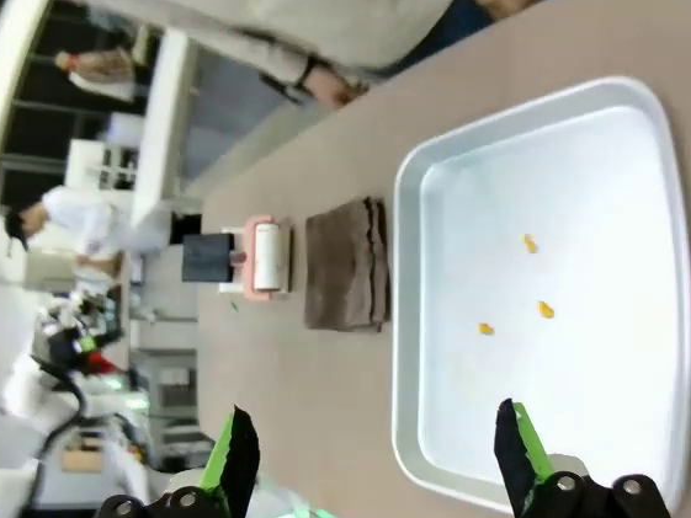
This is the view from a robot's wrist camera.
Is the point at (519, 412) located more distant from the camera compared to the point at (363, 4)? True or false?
false
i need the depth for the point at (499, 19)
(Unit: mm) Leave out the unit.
501
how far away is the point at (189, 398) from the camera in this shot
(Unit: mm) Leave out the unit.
2250
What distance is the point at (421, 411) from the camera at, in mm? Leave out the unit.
455
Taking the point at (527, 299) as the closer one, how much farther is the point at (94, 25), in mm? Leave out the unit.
4392
